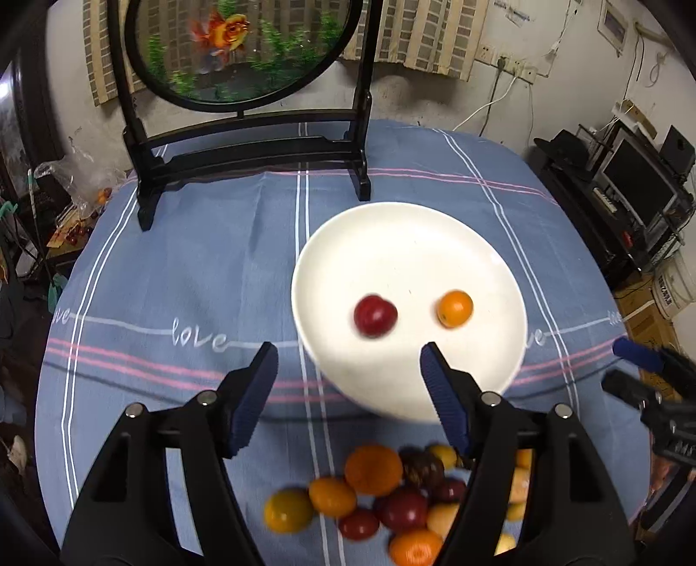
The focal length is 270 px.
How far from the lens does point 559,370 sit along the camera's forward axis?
237mm

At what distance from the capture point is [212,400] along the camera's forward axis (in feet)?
0.231

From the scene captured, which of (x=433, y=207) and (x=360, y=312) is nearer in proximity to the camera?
(x=360, y=312)

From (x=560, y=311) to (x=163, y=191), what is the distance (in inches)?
25.09

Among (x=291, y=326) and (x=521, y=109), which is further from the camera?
(x=521, y=109)

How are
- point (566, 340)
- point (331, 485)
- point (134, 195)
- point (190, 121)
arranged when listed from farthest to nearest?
1. point (190, 121)
2. point (134, 195)
3. point (566, 340)
4. point (331, 485)

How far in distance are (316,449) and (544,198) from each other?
1.889 feet

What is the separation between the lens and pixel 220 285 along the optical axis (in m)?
0.267

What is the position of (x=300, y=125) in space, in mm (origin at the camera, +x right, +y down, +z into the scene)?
(-97, -309, 481)

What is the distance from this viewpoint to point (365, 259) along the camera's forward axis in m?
0.299

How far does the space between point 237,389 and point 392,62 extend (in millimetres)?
1057

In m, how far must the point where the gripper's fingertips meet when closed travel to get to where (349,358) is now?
0.108

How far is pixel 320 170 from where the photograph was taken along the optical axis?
0.409 metres

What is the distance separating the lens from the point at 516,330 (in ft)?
0.804

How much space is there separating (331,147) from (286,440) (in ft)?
1.244

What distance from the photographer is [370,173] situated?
16.04 inches

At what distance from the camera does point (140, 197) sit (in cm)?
29.4

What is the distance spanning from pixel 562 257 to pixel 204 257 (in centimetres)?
52.9

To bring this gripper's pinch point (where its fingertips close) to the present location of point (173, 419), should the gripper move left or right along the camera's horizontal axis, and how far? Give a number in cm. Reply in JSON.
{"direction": "left", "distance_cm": 5.7}

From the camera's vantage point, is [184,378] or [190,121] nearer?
[184,378]

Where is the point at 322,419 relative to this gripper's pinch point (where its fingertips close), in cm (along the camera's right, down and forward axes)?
(-2.2, 8.9, 7.6)

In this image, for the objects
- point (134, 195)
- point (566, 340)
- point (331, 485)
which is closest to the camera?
point (331, 485)

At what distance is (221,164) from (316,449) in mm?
389

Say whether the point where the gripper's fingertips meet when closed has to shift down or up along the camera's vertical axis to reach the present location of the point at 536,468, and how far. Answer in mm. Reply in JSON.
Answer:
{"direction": "down", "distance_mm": 25}

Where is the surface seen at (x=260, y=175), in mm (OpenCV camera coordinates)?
(-136, -157, 382)

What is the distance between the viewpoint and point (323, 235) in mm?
282

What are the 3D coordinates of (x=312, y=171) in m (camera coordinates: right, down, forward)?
(-0.056, -0.168, 0.405)
